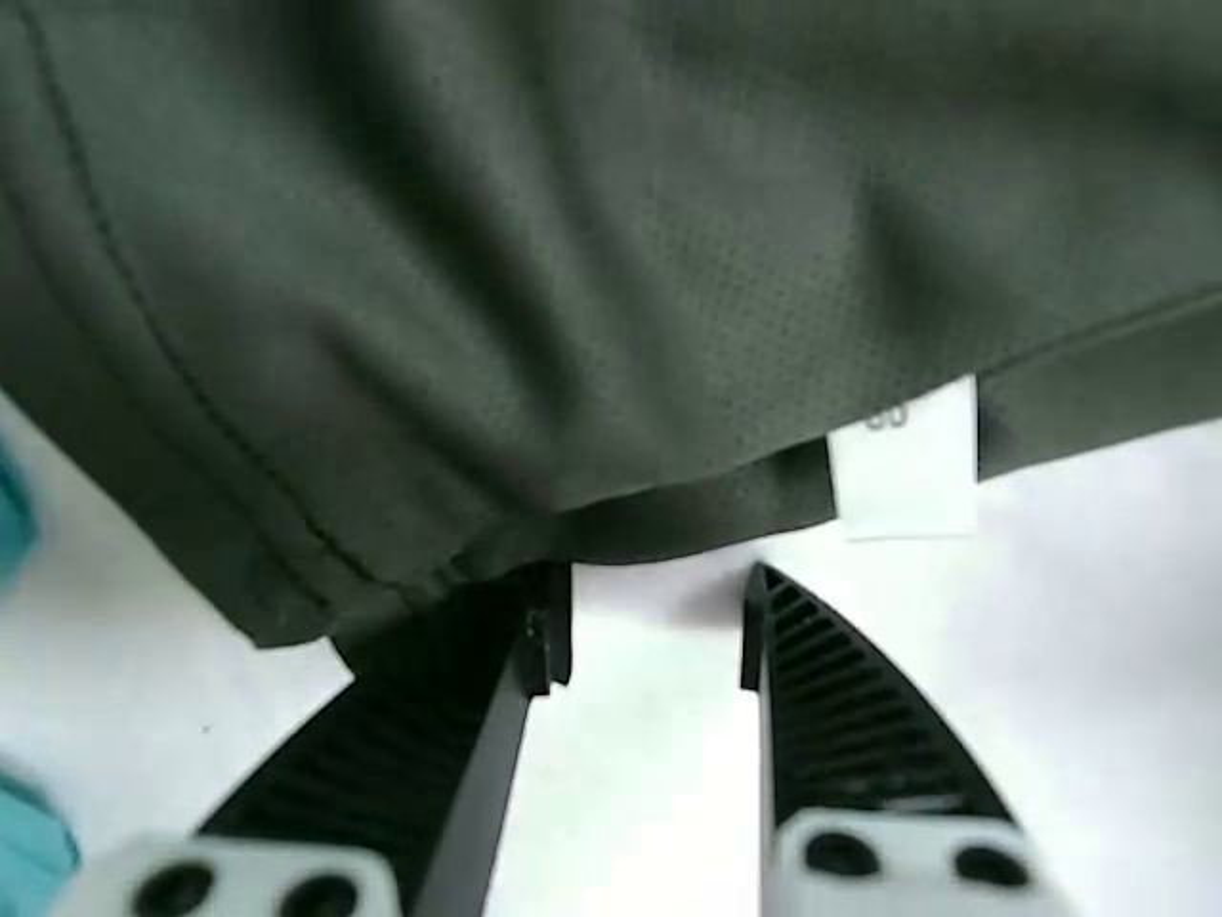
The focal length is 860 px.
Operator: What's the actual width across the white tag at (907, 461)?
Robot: 1.8 centimetres
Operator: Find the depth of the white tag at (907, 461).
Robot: 10.7 centimetres
